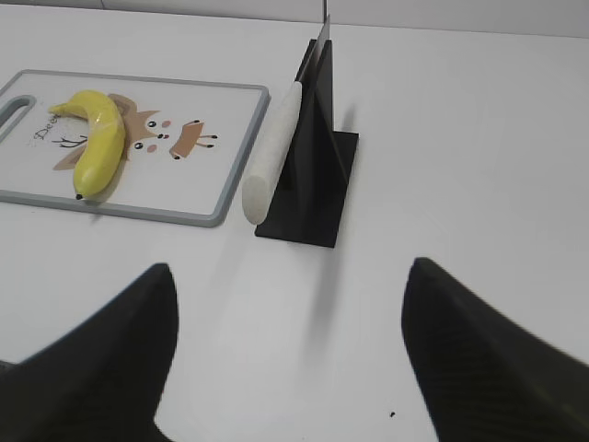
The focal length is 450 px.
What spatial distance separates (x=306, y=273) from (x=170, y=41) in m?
0.436

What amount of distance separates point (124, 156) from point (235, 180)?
0.135 metres

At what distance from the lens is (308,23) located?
662 millimetres

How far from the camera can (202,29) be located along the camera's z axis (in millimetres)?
673

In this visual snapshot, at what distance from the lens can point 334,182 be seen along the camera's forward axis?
457mm

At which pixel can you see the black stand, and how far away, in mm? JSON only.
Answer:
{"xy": [317, 183], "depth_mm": 442}

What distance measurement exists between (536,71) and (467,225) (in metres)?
0.261

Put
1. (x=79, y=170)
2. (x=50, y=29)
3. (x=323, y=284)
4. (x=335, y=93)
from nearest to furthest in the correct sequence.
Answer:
(x=323, y=284), (x=79, y=170), (x=335, y=93), (x=50, y=29)

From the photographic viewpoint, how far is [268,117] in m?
0.539

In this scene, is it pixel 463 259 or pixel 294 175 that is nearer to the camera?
pixel 294 175

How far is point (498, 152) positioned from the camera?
47.3cm

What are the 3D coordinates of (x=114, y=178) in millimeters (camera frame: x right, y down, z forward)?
(-195, -28, 486)

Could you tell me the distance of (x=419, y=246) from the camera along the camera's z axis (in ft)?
1.341

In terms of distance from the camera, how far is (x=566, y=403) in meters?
0.061

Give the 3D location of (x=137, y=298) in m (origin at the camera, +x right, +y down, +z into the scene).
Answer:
(-0.034, 0.020, 0.096)

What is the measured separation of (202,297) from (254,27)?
0.437 meters

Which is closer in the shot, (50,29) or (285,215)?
(285,215)

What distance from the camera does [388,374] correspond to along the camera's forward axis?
1.119 feet
